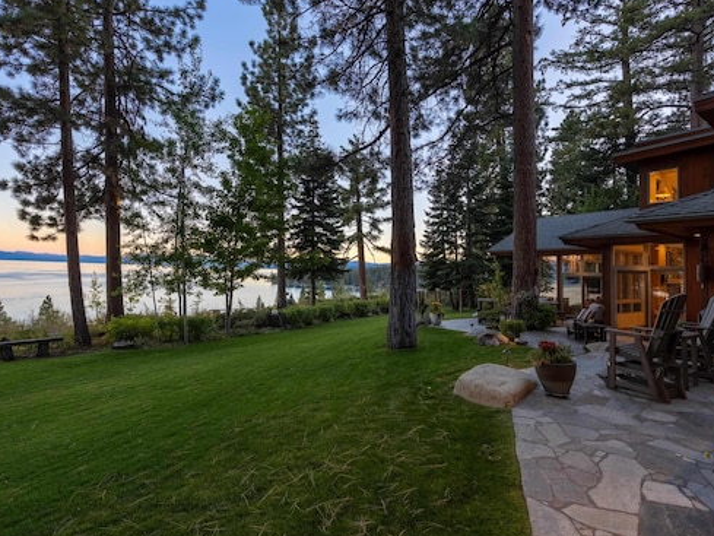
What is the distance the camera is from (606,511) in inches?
81.8

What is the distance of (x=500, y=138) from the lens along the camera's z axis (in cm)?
1056

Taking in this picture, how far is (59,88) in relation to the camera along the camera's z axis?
32.5 feet

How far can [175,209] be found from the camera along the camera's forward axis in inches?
406

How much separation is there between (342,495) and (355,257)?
728 inches

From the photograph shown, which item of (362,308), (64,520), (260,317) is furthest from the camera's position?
(362,308)

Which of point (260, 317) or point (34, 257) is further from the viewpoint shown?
point (34, 257)

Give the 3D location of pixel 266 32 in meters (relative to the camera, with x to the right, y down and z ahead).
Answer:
(-3.75, -9.73, 15.89)

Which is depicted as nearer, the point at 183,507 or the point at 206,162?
the point at 183,507

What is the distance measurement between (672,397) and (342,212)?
1599 cm

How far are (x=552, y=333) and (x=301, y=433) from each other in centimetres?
731

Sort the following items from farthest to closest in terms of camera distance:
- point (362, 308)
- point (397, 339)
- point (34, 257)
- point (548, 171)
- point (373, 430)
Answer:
point (548, 171) > point (34, 257) > point (362, 308) > point (397, 339) > point (373, 430)

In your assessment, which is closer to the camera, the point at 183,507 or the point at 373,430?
the point at 183,507

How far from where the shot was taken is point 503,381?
4.07 m

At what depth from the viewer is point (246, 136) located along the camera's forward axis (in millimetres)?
10790

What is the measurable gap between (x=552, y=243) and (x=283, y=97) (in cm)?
1188

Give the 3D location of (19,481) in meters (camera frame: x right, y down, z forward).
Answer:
(-2.64, 1.67, 2.86)

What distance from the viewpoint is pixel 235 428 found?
367 cm

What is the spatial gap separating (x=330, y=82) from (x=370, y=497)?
7250mm

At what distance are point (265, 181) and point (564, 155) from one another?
55.7 ft

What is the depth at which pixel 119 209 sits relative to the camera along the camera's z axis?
1054 cm

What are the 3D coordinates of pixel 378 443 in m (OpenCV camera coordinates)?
(0.19, 1.51, 3.13)

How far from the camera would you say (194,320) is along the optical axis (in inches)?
425
